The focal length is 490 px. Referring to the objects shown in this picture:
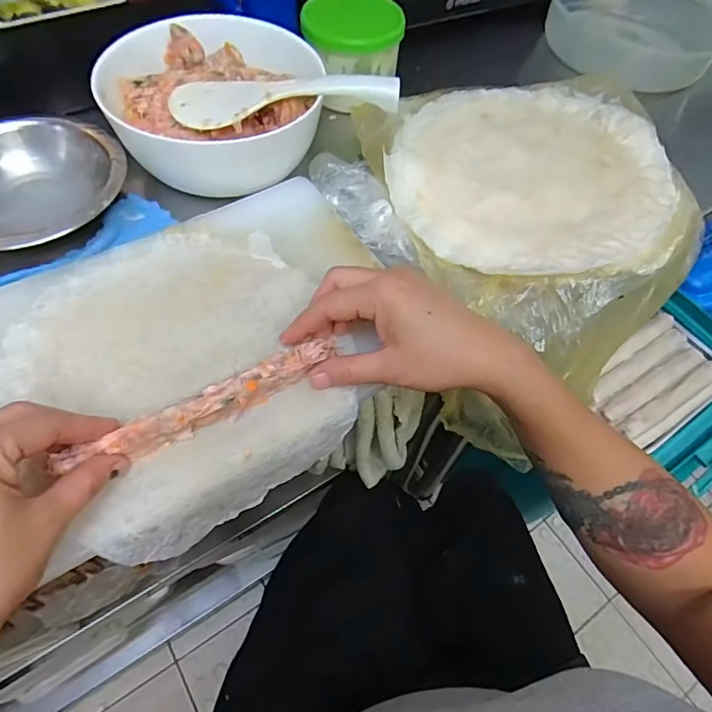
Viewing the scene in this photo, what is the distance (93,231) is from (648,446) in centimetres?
64.8

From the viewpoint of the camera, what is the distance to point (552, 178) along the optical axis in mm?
443

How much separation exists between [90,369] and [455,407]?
0.29m

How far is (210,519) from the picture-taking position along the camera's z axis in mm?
307

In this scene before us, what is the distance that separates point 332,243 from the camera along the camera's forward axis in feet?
1.30

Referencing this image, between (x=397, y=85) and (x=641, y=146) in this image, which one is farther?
(x=641, y=146)

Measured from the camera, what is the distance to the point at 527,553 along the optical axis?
0.60 metres

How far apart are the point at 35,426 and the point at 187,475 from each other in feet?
0.28

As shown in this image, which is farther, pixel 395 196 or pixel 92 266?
pixel 395 196

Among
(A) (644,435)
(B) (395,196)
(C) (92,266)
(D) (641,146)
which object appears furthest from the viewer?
(A) (644,435)

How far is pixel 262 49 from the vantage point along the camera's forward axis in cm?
43.7

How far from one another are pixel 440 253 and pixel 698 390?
500 mm

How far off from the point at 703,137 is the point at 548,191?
501mm

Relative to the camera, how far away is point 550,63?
623 mm

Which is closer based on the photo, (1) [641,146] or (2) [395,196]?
(2) [395,196]

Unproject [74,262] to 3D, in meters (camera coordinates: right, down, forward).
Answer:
(-0.214, -0.071, 0.372)

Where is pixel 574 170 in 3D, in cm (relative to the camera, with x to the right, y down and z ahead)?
(20.0, -17.0, 44.9)

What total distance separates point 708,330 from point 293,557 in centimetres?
68.7

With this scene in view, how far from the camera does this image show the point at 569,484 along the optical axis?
32.1 centimetres

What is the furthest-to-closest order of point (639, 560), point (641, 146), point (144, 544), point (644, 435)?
point (644, 435), point (641, 146), point (639, 560), point (144, 544)

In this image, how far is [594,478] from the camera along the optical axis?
0.31m

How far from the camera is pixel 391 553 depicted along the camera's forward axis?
602 millimetres

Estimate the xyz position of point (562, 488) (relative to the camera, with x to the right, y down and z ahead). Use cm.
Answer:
(13.7, 8.8, 32.5)
